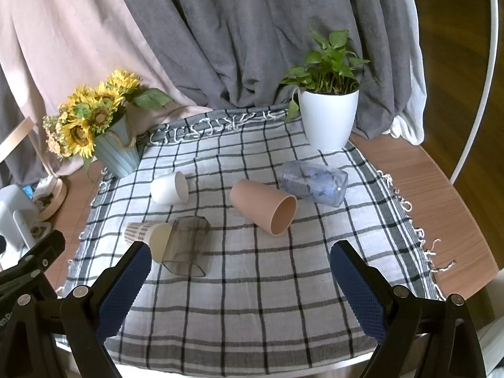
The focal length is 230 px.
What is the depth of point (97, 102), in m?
0.425
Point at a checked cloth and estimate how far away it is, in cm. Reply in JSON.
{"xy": [269, 308], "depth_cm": 30.5}
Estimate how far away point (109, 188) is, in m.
0.582
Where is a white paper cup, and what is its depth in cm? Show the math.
Position in the image: (171, 188)
Opposite edges: (166, 175), (172, 204)
Span in pixels = √((172 - 166)² + (204 - 175)²) = 30 px
Physical span ≈ 6.2 cm
Distance from the camera = focal length × physical span / span in pixels = 230 × 6.2 / 30 = 47.5 cm
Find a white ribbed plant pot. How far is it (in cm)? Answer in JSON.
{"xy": [327, 115], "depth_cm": 45.2}
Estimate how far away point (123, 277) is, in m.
0.080
